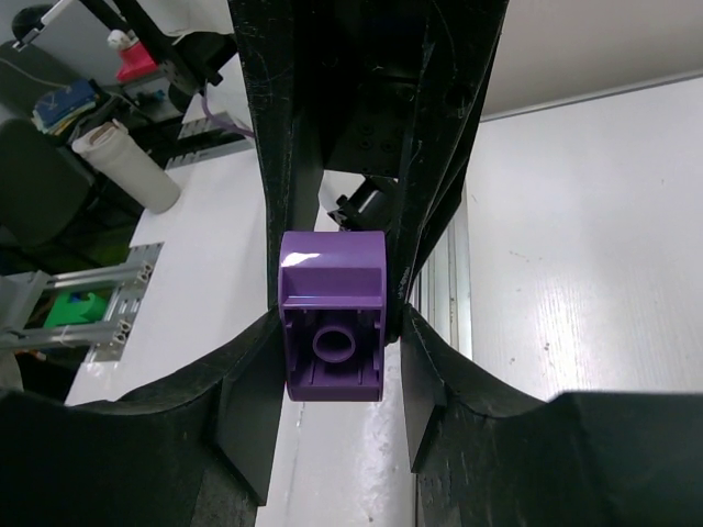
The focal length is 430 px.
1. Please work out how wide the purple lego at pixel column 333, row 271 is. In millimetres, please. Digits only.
32
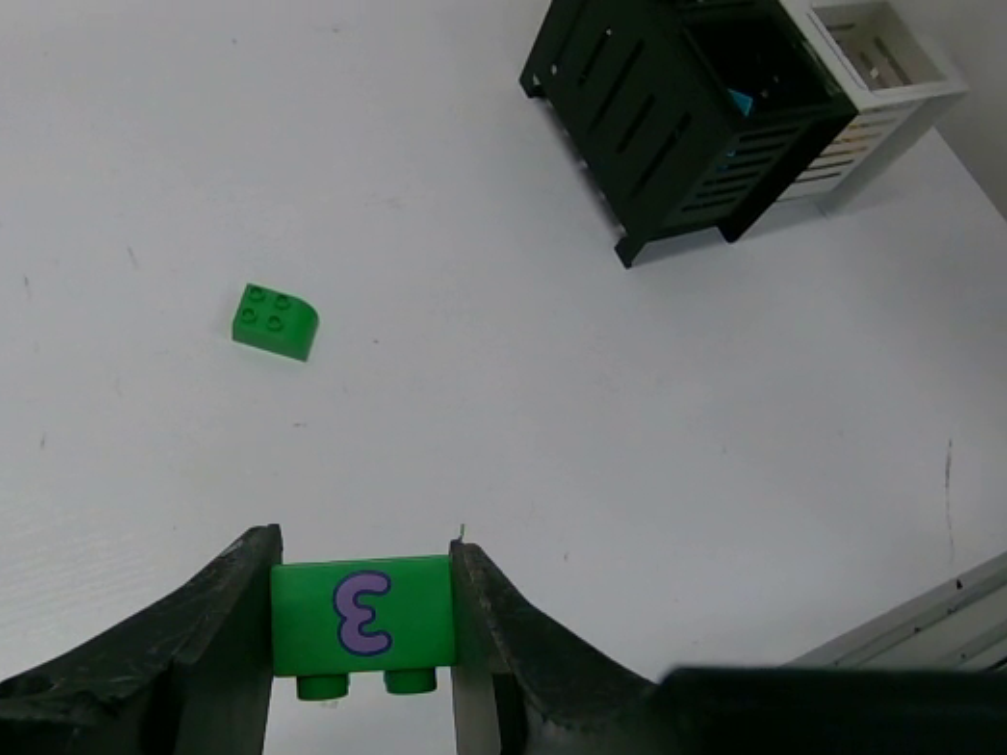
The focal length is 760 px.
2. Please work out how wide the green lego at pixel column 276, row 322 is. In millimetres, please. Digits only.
48
